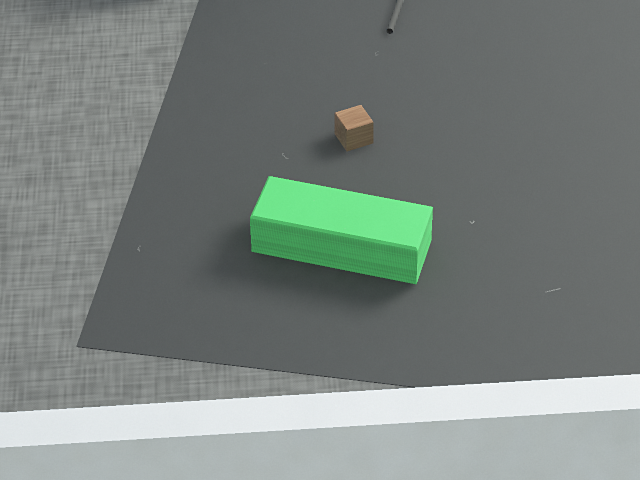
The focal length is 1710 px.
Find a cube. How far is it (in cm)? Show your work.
Pixel: (353, 128)
Edges: (348, 109), (360, 146)
Size in the image = √((360 − 348)² + (146 − 109)²) = 39 px
Actual size ≈ 2.7 cm
Depth = focal length × actual size / size in the image = 1710 × 2.7 / 39 = 118.4 cm
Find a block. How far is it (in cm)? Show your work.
Pixel: (341, 229)
Edges: (252, 212), (428, 246)
Size in the image = √((428 − 252)² + (246 − 212)²) = 179 px
Actual size ≈ 11.6 cm
Depth = focal length × actual size / size in the image = 1710 × 11.6 / 179 = 110.8 cm
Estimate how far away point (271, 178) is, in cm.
112.9
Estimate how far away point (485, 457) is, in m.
0.788
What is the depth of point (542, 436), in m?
0.780
